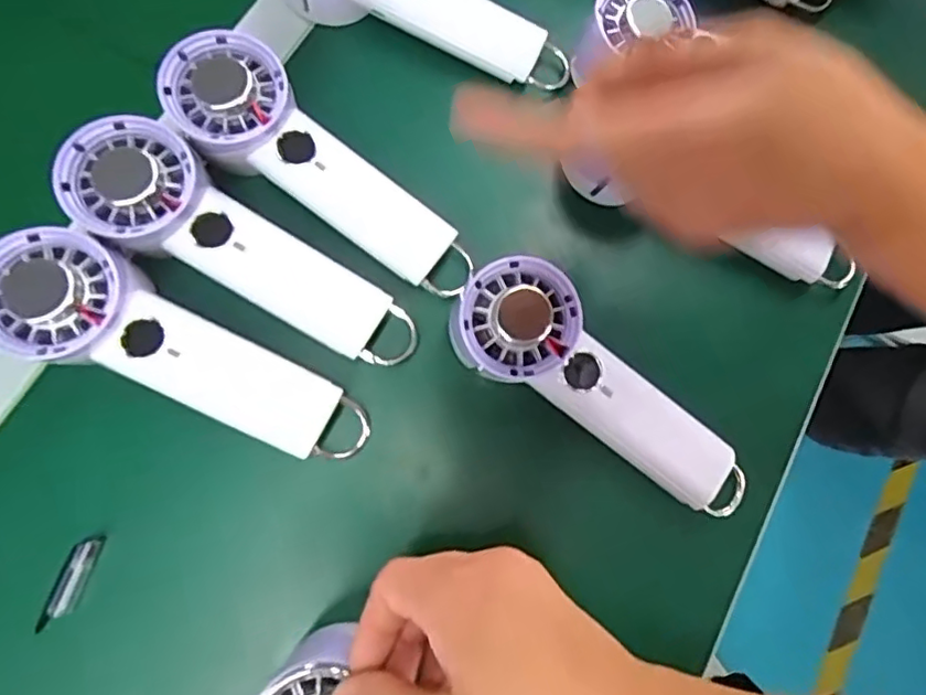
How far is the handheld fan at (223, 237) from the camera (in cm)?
36.6
